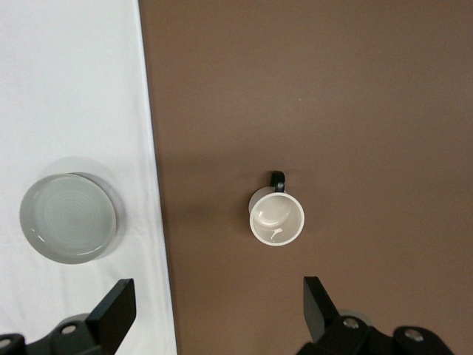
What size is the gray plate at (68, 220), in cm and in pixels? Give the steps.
Real size ≈ 18.3 cm
Edge pixels: (20, 218), (115, 218)
Apparent size = 115 - 20 = 95 px
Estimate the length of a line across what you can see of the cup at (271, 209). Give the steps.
Real size ≈ 11.5 cm
Edge pixels: (260, 188), (289, 242)
Apparent size = √((289 - 260)² + (242 - 188)²) = 61 px
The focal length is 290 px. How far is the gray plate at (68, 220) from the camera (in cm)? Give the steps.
Depth = focal length · real size / apparent size = 290 · 18.3 / 95 = 55.9 cm
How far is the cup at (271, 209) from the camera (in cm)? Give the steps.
Depth = focal length · real size / apparent size = 290 · 11.5 / 61 = 54.7 cm
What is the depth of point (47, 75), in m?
0.526
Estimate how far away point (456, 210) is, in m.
0.586
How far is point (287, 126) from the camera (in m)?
0.551
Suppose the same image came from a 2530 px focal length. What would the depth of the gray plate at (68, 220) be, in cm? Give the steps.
Depth = focal length · real size / apparent size = 2530 · 18.3 / 95 = 487.4 cm
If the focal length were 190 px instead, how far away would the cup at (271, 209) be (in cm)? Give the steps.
Depth = focal length · real size / apparent size = 190 · 11.5 / 61 = 35.8 cm
